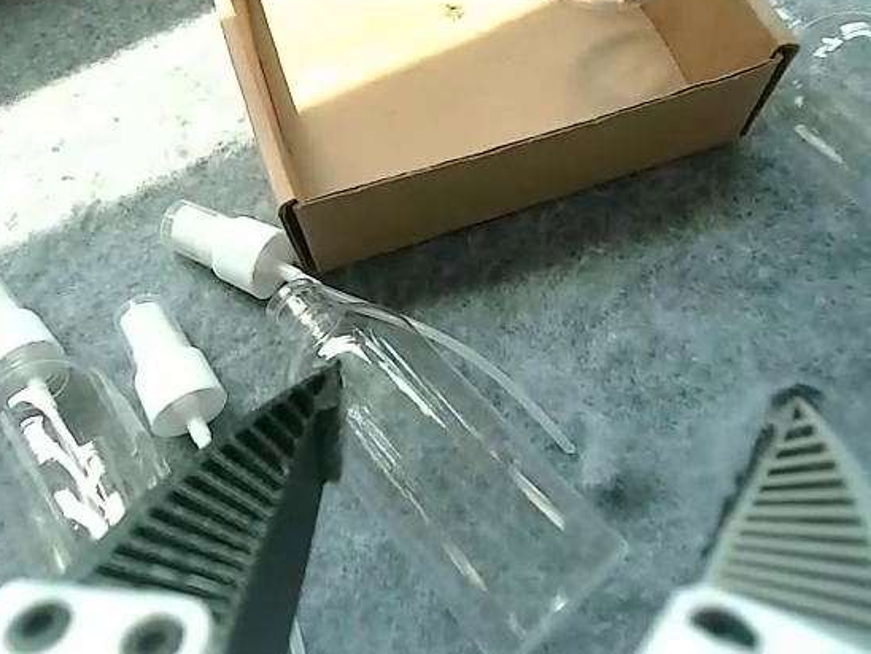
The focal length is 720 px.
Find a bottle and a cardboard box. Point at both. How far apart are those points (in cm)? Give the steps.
Bottle: at (509, 545), depth ≈ 19.2 cm
Cardboard box: at (428, 96), depth ≈ 26.1 cm
Gap in the image plane ≈ 13.9 cm
Depth gap = 26.1 − 19.2 = 6.9 cm
Total distance = √(gap in the image plane² + depth gap²) = √(13.9² + 6.9²) = 15.5 cm
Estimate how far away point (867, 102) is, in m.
0.237
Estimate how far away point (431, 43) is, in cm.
27.2
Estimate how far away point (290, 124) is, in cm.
26.3
